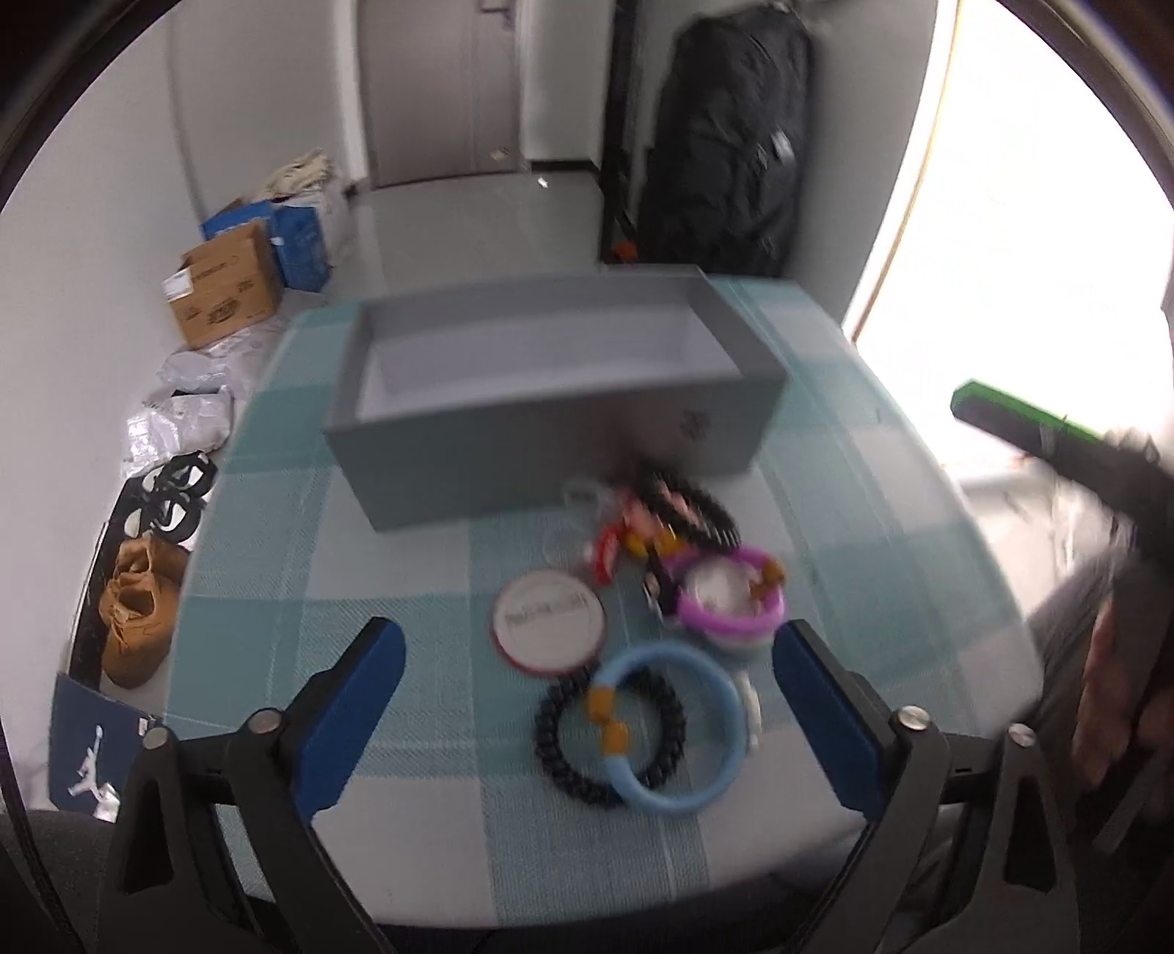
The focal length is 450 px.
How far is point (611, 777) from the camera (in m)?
0.121
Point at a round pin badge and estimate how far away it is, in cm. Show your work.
Position in the image: (548, 617)
Edge pixels: (499, 647), (598, 598)
Size in the image = √((598 - 499)² + (647 - 598)²) = 110 px
True size ≈ 4.1 cm
Distance from the camera = focal length × true size / size in the image = 450 × 4.1 / 110 = 16.8 cm
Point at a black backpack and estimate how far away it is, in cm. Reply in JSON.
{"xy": [719, 200], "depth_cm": 43.2}
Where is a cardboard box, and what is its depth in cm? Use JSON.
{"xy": [226, 286], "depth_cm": 70.3}
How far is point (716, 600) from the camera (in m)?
0.166
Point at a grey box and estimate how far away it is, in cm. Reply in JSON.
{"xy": [413, 415], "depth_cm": 14.1}
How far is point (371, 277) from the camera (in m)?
1.181
